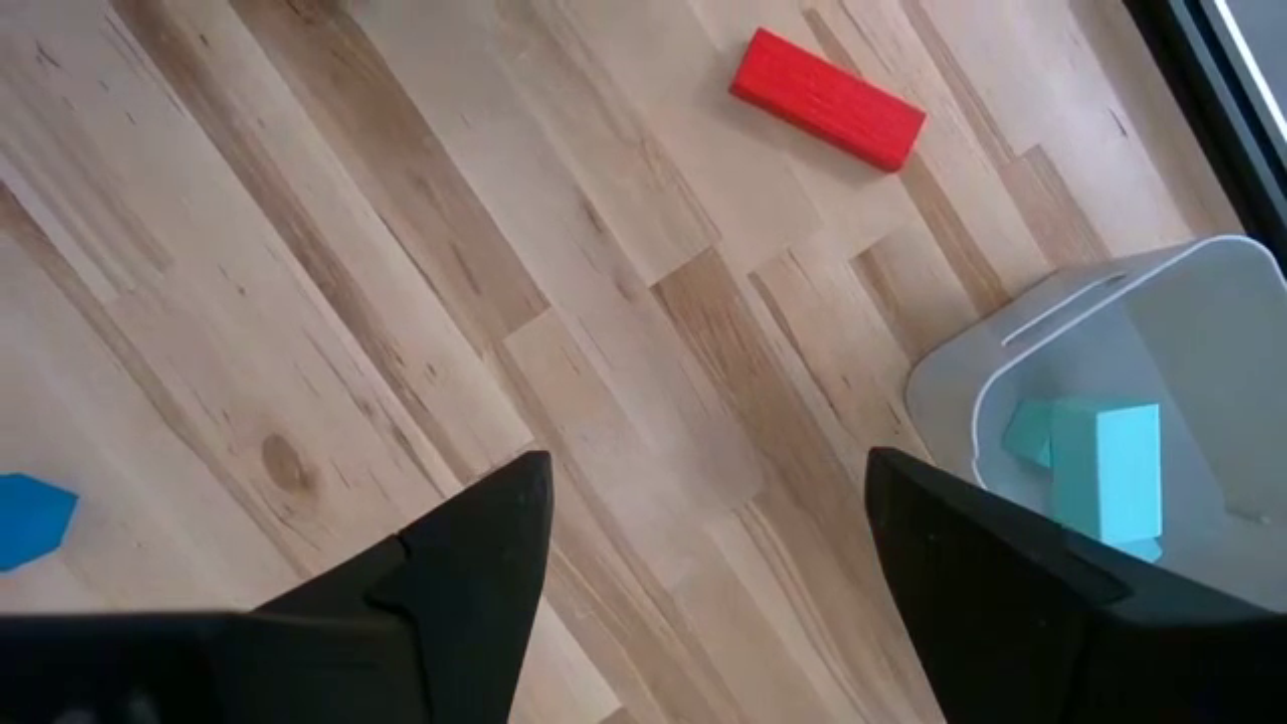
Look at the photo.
**Question:** The length of the flat red bar block at (x=825, y=99) is what?
**Answer:** 3.6 inches end to end.

**Question:** For a two-finger grasp, how wide is the flat red bar block at (x=825, y=99)?
**Answer:** Best guess: 1.2 inches.

**Question:** Could you work out the distance between the flat red bar block at (x=825, y=99) and the white plastic bin at (x=946, y=403)?
**Answer:** approx 5.9 inches

